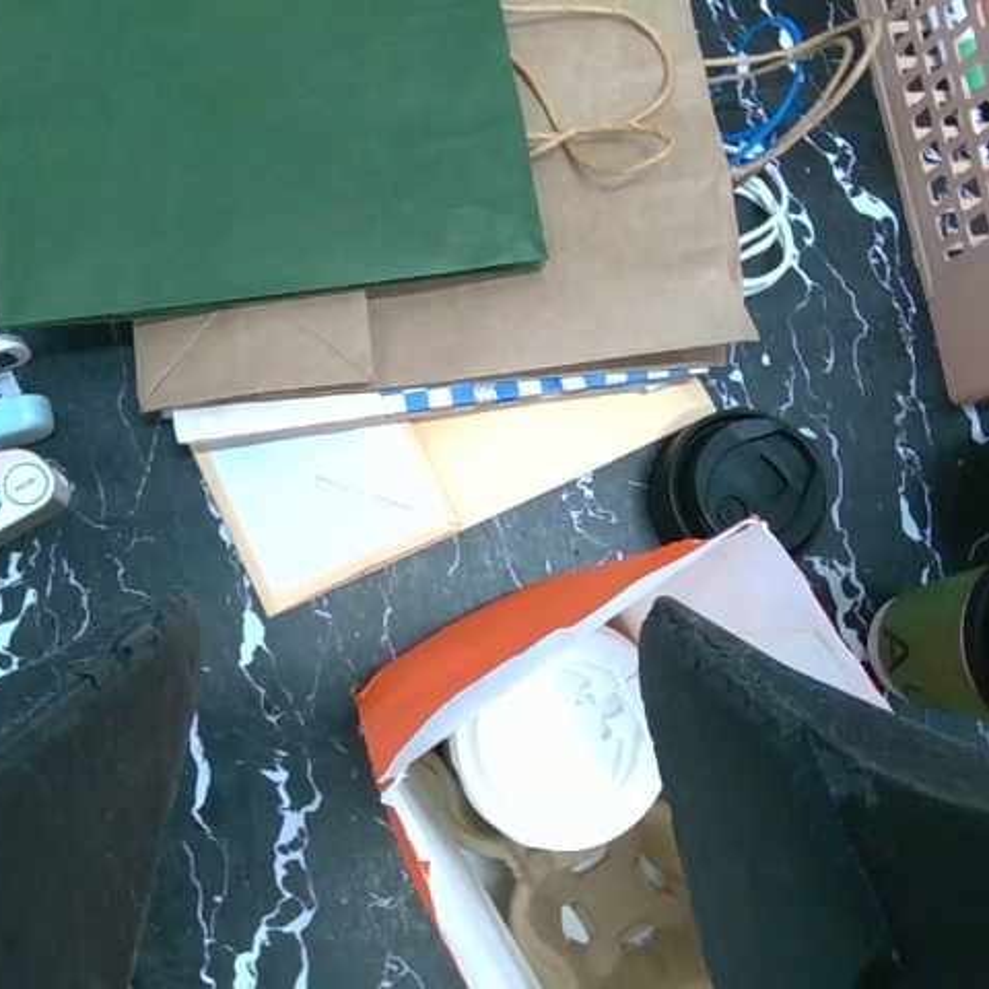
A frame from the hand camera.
In standard pixel coordinates, does the white plastic lid at (x=553, y=751) have a larger x-coordinate than the black lid at (x=734, y=468)?
A: no B: yes
Answer: A: no
Suppose the frame gets spun around a half turn. Would the white plastic lid at (x=553, y=751) then be to the right or left of the black lid at (x=734, y=468)?
A: left B: right
Answer: B: right
